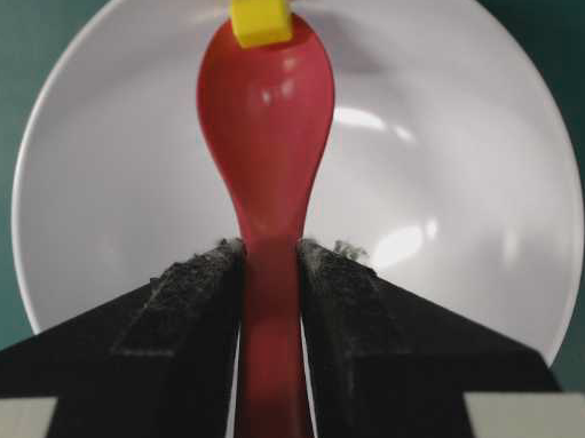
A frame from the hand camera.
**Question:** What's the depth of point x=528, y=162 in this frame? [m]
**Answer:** 0.194 m.

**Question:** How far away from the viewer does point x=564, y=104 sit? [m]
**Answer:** 0.236 m.

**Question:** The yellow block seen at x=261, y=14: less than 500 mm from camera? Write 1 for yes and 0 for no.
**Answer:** 1

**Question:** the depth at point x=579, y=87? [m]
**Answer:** 0.235 m.

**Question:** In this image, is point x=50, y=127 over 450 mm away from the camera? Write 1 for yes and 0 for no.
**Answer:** 0

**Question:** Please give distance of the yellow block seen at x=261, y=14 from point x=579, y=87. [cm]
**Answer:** 11.2 cm.

